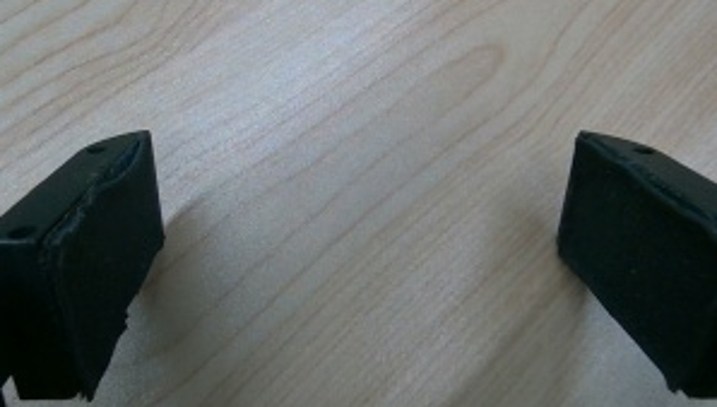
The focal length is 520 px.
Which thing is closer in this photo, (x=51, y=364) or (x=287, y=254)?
(x=51, y=364)

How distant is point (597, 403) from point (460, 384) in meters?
0.024

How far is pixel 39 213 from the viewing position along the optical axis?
0.064m

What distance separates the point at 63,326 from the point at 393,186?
6.5cm

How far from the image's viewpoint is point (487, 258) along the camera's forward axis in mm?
104

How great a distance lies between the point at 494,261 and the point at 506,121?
3.2cm

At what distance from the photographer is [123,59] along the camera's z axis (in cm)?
11.5

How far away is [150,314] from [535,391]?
7.1cm

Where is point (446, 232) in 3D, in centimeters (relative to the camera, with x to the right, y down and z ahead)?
(1.7, 0.6, 10.5)

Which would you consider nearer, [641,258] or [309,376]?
[641,258]

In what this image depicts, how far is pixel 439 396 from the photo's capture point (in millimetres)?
94

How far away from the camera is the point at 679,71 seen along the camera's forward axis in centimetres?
12.3

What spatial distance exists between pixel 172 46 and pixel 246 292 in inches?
2.39

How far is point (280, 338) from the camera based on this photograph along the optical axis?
0.313 ft

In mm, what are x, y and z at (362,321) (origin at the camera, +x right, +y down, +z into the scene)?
(0, 22, 98)

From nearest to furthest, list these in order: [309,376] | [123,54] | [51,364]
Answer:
[51,364], [309,376], [123,54]

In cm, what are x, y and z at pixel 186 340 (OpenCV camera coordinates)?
(-3.1, 2.5, 9.4)

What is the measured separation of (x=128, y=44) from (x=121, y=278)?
0.066 meters

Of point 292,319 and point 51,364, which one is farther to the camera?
point 292,319

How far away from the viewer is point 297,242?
10.2 centimetres

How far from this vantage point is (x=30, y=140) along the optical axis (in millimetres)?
106

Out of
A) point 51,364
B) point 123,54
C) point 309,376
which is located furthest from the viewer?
point 123,54

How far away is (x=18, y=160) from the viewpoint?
4.12 inches
